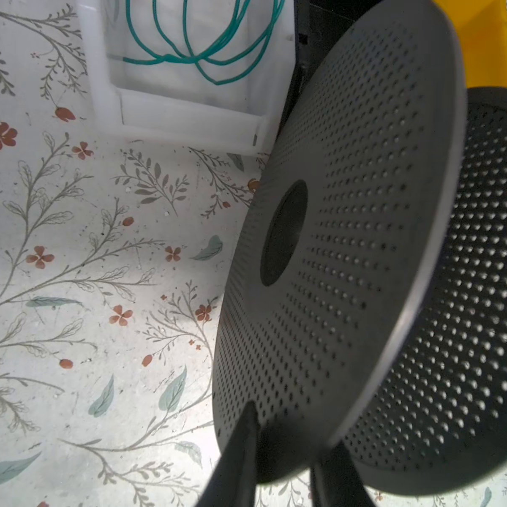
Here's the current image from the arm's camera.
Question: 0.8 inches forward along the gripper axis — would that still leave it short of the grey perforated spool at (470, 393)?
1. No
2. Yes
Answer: 1.

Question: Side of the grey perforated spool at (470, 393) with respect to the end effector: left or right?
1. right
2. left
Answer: 1.

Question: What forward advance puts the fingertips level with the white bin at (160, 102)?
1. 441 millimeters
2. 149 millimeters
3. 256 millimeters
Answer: 2.

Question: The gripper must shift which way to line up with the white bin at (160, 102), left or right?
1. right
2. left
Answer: 2.

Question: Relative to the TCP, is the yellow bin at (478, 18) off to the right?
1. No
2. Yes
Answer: 2.

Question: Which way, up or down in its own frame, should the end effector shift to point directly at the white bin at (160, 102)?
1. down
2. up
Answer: 2.

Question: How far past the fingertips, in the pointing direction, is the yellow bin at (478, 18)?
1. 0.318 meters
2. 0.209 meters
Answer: 1.

